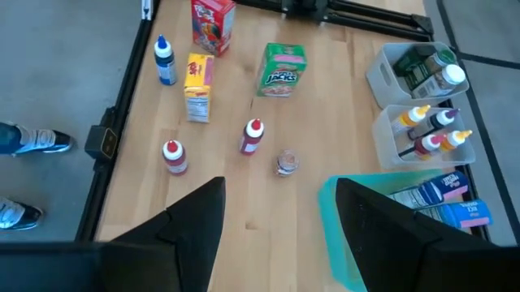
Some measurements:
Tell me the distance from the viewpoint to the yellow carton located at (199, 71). approx. 0.418 m
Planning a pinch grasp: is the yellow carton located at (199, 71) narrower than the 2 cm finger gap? no
